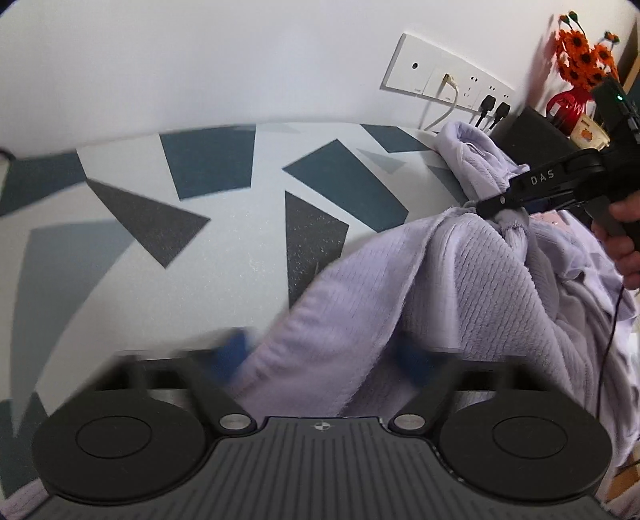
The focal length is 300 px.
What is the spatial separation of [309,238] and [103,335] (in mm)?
158

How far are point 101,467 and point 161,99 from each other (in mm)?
309

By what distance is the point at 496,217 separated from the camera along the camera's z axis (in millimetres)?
238

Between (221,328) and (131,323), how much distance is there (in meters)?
0.056

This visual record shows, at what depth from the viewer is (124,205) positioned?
193 mm

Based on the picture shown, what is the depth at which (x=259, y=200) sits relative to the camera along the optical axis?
9.22 inches

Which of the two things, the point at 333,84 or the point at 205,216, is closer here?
the point at 205,216

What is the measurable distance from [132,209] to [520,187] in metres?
0.318

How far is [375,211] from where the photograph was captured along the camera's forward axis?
0.266m

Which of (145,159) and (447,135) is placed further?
(447,135)

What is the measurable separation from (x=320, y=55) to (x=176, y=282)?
11.32 inches

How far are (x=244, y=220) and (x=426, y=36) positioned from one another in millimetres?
363

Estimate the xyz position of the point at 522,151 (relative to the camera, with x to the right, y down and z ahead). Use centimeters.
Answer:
(47.3, -27.0, 54.3)

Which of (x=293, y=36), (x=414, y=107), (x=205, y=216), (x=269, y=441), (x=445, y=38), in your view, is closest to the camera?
(x=269, y=441)

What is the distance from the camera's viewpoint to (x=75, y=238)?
0.537 ft

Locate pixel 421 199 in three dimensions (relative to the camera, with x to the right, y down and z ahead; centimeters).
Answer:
(10.9, -7.3, 30.3)

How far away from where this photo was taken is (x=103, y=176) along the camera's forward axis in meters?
0.204

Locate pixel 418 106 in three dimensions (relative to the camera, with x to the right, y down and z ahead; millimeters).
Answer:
(156, -255, 408)

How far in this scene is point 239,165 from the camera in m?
0.255

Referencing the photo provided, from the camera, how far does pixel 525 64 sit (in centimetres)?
42.2

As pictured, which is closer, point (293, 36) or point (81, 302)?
point (81, 302)

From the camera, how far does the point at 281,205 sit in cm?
23.7

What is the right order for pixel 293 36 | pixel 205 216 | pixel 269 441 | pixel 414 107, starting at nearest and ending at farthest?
pixel 269 441 → pixel 205 216 → pixel 293 36 → pixel 414 107
